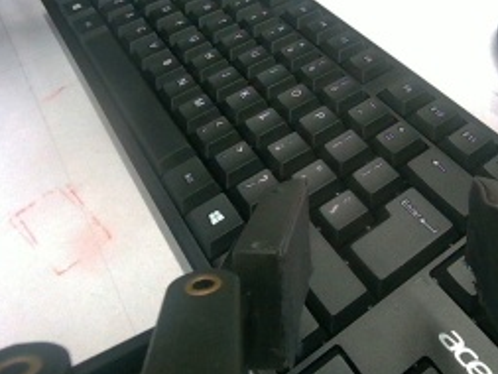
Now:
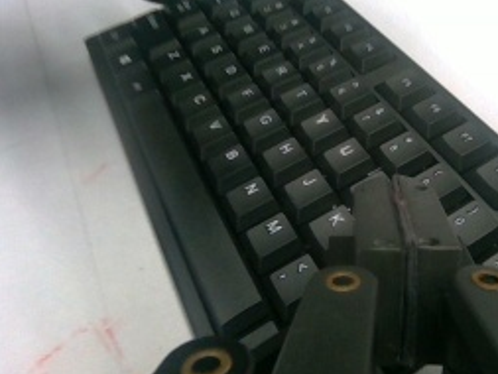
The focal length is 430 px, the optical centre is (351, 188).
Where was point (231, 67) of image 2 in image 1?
[166, 7]
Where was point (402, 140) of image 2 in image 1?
[296, 45]
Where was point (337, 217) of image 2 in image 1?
[246, 93]
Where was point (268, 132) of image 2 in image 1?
[195, 46]
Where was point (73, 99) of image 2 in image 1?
[32, 43]
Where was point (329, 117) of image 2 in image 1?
[243, 34]
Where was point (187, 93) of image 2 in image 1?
[131, 26]
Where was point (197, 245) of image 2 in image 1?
[140, 118]
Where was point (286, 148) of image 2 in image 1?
[209, 55]
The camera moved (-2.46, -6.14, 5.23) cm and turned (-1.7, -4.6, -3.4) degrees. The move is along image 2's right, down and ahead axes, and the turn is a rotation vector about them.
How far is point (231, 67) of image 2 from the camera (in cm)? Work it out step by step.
In image 1: (166, 7)
Lens distortion: small
Without the rotation = (166, 7) rotated by (1.7, 4.6, 3.4) degrees = (215, -12)
Parallax in y = -12 - 67 = -79 px
Pixels from centre = -12 - 188 = -200 px
Depth = (focal length * move down - pixels from centre * move ahead) / parallax = (430 * (-6.14) - (-200) * 5.23) / (-79) = (-2640.2 - (-1046)) / (-79) = -1594.2 / (-79) = 20.2 cm
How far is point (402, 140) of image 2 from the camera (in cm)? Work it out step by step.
In image 1: (296, 45)
Lens distortion: small
Without the rotation = (296, 45) rotated by (1.7, 4.6, 3.4) degrees = (339, 30)
Parallax in y = 30 - 140 = -110 px
Pixels from centre = 30 - 188 = -158 px
Depth = (focal length * move down - pixels from centre * move ahead) / parallax = (430 * (-6.14) - (-158) * 5.23) / (-110) = (-2640.2 - (-826.34)) / (-110) = -1813.86 / (-110) = 16.5 cm
